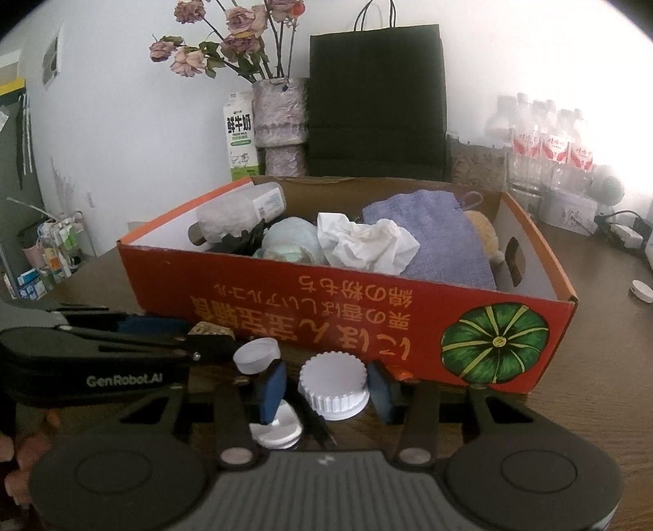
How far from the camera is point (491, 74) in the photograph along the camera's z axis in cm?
41.5

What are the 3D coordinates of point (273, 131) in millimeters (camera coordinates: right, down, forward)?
(-109, -332, 549)

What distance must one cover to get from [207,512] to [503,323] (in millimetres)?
145

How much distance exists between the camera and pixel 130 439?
5.3 centimetres

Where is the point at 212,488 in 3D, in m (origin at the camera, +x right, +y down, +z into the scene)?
(-0.021, 0.035, 0.044)

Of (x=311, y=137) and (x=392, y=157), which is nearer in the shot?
(x=392, y=157)

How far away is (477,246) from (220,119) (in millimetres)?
786

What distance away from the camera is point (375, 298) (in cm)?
15.2

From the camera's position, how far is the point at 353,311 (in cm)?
16.1

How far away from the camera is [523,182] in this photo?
16.62 inches

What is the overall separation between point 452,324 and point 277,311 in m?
0.101

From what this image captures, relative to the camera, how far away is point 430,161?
1.537 ft

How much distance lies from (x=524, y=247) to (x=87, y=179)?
176.0cm

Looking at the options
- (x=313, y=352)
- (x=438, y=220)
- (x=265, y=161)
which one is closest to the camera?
(x=313, y=352)

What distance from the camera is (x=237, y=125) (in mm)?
596

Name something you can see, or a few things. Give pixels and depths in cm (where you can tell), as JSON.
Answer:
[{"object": "ribbed white lid", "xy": [334, 386], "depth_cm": 14.1}, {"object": "dried roses", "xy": [229, 36]}]

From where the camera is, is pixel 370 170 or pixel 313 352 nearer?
pixel 313 352

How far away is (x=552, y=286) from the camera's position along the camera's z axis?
0.141 meters
